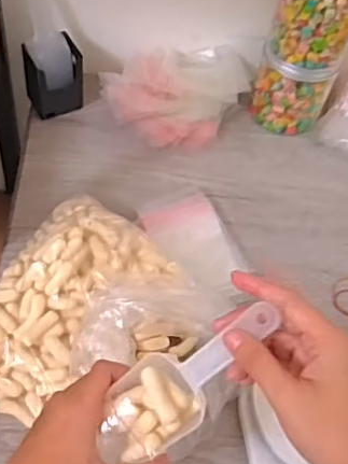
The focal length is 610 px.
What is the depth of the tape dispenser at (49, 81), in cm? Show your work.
Edges: (52, 34), (52, 118)
Real span ≈ 10.4 cm
Apparent span = 118 - 34 = 84 px
Depth = focal length · real span / apparent span = 610 · 10.4 / 84 = 75.5 cm
